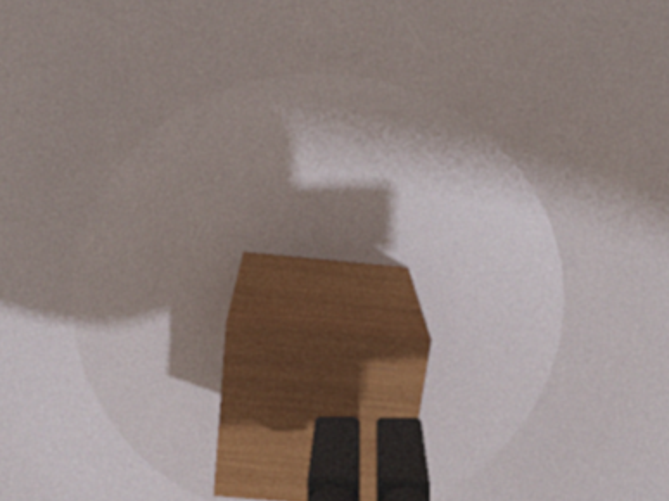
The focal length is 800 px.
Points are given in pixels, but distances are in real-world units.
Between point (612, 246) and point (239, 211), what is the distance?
10.8 cm

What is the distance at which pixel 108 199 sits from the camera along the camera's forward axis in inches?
8.95

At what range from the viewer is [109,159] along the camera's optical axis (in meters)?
0.222

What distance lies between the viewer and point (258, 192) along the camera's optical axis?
228 millimetres

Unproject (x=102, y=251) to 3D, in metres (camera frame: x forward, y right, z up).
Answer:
(0.232, -0.068, 0.000)

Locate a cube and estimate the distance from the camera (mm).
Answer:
[313, 367], 192 mm

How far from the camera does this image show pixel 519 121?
22.0 centimetres

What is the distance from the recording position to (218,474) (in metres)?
0.201

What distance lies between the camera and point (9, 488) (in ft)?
0.803

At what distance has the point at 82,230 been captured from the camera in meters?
0.230

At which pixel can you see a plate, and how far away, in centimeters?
(315,135), 22.3 centimeters

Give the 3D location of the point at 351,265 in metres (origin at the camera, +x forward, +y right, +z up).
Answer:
(0.233, 0.005, -0.004)

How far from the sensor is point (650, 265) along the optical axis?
0.754 ft
